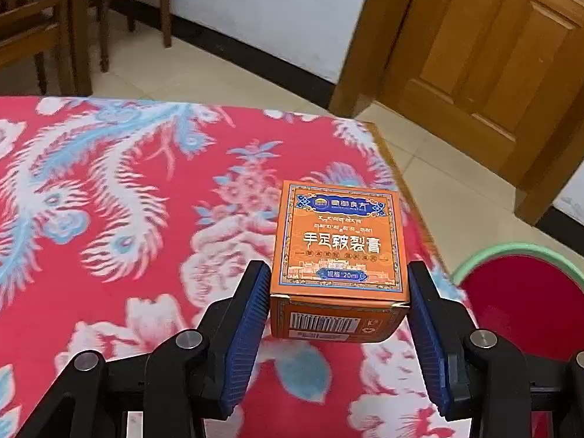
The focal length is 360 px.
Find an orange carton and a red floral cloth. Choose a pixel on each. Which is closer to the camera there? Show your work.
Orange carton: pixel (340, 256), depth ≈ 11.1 cm
Red floral cloth: pixel (48, 229), depth ≈ 20.5 cm
Comparison: 11.1 < 20.5
Closer: orange carton
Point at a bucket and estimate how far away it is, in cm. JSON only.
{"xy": [524, 292], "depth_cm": 39.7}
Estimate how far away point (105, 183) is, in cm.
25.7
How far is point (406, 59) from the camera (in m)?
1.506
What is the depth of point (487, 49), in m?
1.313
